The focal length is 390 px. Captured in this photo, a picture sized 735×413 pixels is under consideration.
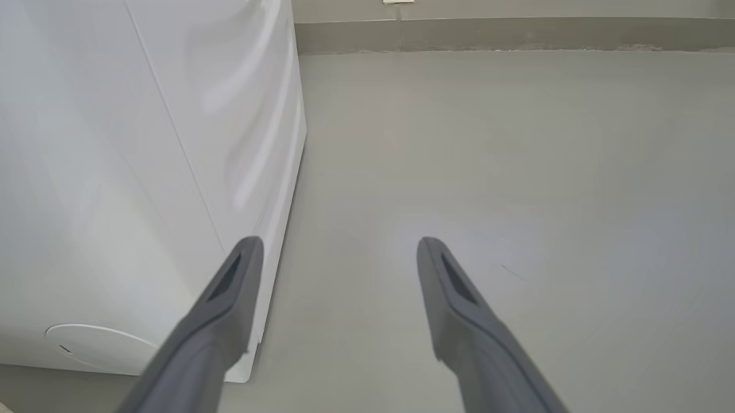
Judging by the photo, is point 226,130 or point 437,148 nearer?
point 226,130

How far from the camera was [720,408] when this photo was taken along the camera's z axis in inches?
14.43

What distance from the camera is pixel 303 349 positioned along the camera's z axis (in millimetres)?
394

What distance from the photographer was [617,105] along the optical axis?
706 millimetres

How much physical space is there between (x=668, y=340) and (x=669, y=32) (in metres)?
0.722

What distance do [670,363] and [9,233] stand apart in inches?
21.04

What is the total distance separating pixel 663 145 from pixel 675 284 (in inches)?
10.74

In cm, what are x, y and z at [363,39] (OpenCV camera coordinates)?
(-0.8, -35.2, 81.0)

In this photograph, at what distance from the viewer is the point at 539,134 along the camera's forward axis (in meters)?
0.648

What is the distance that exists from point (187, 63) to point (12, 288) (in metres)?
0.192

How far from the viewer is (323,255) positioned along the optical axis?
47.4cm

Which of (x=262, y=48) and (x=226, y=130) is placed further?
(x=262, y=48)

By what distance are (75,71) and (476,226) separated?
46.0 cm

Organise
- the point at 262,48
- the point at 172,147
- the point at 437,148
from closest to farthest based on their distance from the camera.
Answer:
the point at 172,147 → the point at 262,48 → the point at 437,148

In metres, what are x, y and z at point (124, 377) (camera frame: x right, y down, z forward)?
(-0.235, 0.167, 0.362)

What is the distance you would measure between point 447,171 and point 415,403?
0.326 meters

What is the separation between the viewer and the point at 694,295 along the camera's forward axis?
1.462 feet

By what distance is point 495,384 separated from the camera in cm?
6.9

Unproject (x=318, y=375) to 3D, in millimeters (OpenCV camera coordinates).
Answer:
(-48, 160, 379)

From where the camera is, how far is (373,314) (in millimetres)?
425

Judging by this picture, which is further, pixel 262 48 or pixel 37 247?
pixel 262 48

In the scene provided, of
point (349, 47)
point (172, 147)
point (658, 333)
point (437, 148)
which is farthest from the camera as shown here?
point (349, 47)

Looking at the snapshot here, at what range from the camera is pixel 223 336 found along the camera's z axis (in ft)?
0.251
